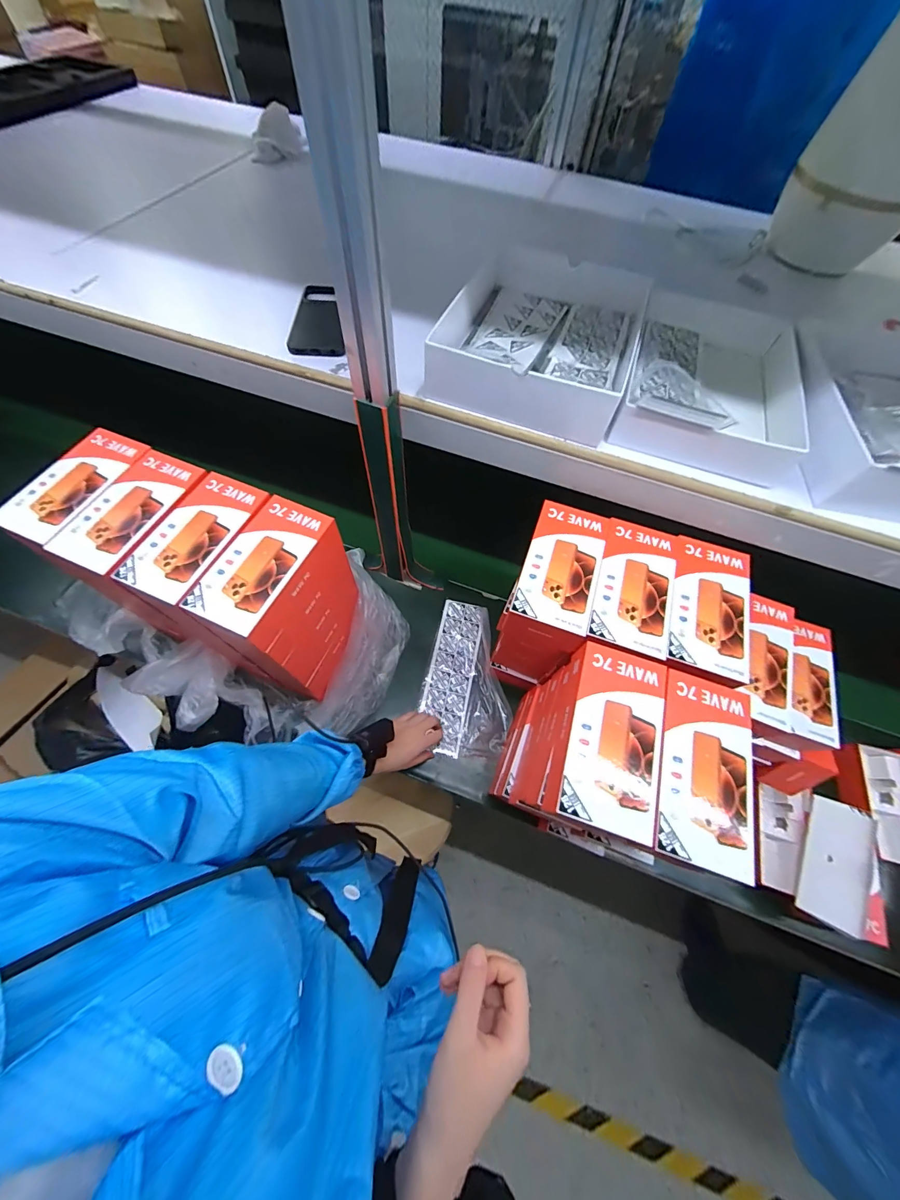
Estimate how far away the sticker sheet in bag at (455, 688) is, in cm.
76.1
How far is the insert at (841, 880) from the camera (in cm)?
60.2
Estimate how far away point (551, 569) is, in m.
0.480
